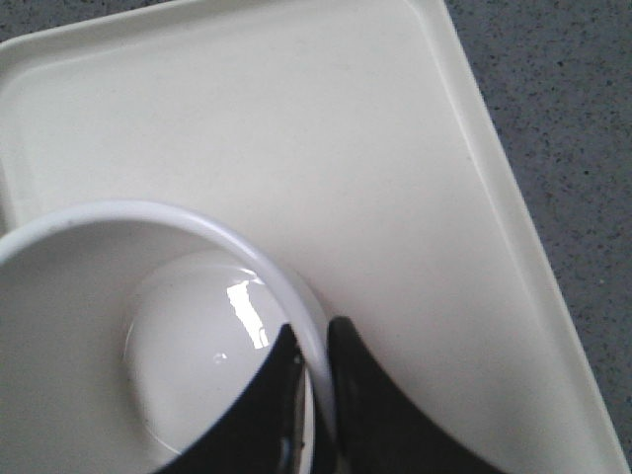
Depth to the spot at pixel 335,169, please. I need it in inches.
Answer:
About 8.8 in from the camera.
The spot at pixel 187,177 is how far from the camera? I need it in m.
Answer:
0.216 m, roughly.
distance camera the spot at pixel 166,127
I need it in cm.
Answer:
Depth: 21.9 cm.
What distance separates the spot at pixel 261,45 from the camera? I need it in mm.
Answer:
Somewhere near 229 mm.
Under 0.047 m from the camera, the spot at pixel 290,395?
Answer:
no
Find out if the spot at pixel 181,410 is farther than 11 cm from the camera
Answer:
yes
